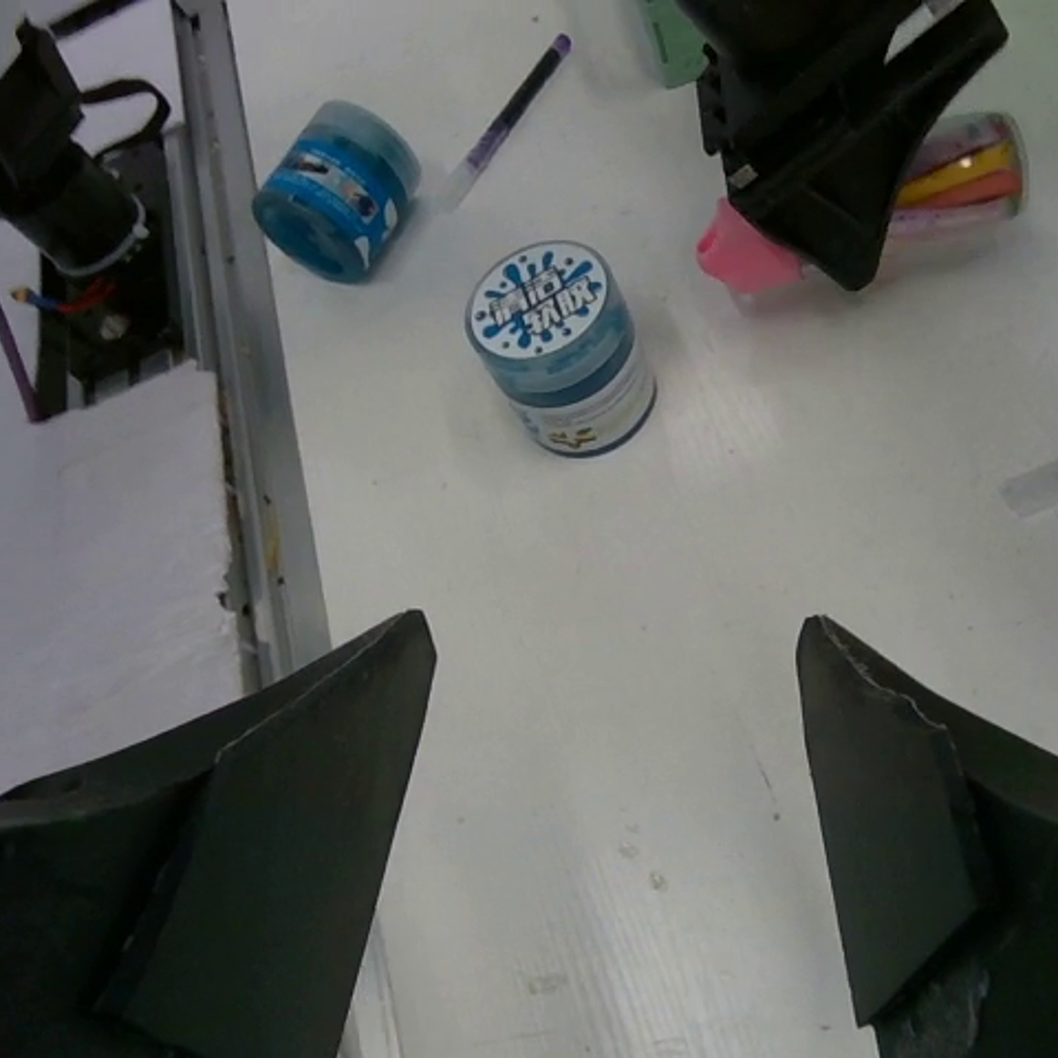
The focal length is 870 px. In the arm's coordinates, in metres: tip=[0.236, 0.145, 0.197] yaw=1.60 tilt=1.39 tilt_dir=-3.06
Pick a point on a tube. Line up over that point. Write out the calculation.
Tube: at (948, 166)
Going straight down, the gripper lands at: (753, 827)
Offset right in the picture ≈ 0.099 m
Offset up in the picture ≈ 0.243 m
Picture right, in the arm's axes = (cos(yaw), sin(yaw)) = (cos(1.60), sin(1.60)) = (-0.029, 1.000)
Picture up, in the arm's axes = (-sin(yaw), cos(yaw)) = (-1.000, -0.029)
Move = offset right × picture right + offset up × picture up = 0.099 × (-0.029, 1.000) + 0.243 × (-1.000, -0.029) = (-0.246, 0.092) m
Target = tip + move = (0.236, 0.145) + (-0.246, 0.092) = (-0.010, 0.237) m
Distance to move = √((-0.246)² + 0.092²) = 0.263 m
Lined up to begin with (within 0.02 m)? 0.263 ≥ 0.02, so no
